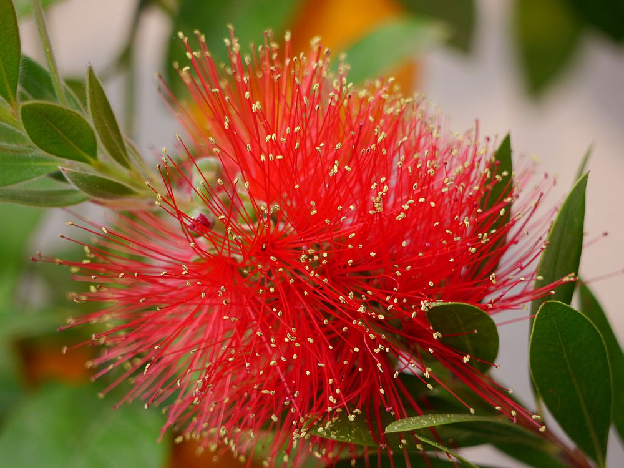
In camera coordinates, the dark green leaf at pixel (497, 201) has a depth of one hundred sixty-seven millimetres.
